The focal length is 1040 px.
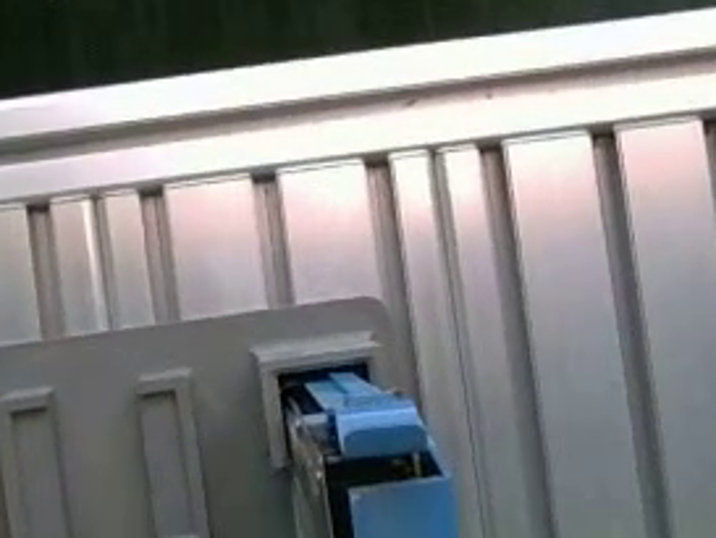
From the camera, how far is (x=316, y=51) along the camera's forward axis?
117.7cm

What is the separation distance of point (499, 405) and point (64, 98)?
0.184m

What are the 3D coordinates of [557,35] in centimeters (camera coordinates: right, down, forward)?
(6.9, -8.2, 37.0)

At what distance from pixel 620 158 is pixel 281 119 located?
0.389 feet

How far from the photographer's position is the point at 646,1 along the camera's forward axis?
122.4 centimetres

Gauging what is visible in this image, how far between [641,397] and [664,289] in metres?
0.038

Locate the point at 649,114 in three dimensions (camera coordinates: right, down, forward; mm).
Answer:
(100, -54, 373)

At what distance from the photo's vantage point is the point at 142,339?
0.345 meters

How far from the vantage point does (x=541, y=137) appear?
369mm

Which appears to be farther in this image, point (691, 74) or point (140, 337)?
point (691, 74)

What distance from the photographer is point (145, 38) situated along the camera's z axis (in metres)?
1.156

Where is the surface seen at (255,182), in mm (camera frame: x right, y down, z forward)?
(-36, -30, 362)

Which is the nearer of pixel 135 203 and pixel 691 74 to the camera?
pixel 135 203

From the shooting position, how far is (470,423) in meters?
0.363

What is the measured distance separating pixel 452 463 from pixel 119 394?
11.6 centimetres

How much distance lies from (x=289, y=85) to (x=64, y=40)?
868 mm

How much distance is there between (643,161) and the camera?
1.220ft

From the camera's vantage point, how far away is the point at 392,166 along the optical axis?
1.193 ft

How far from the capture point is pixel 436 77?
0.365 meters

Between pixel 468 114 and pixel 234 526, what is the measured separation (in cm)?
16.2
